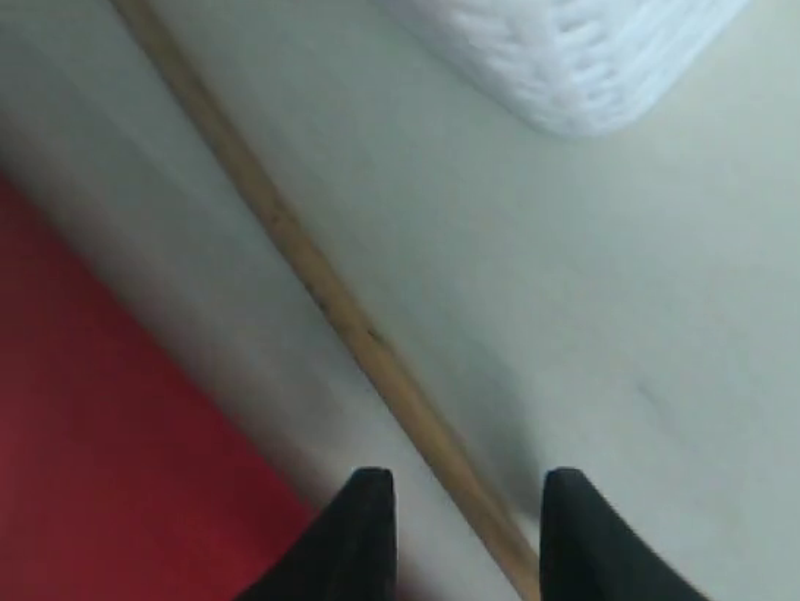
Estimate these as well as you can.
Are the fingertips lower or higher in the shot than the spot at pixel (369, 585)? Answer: Higher
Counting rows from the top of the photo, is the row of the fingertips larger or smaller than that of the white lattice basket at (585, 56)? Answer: Larger
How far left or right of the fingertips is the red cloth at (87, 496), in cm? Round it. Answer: 8 cm to the left
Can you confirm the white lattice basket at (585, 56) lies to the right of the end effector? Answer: Yes
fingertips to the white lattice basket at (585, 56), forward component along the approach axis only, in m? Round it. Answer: Approx. 0.01 m
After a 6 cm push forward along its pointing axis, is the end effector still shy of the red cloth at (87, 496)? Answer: No
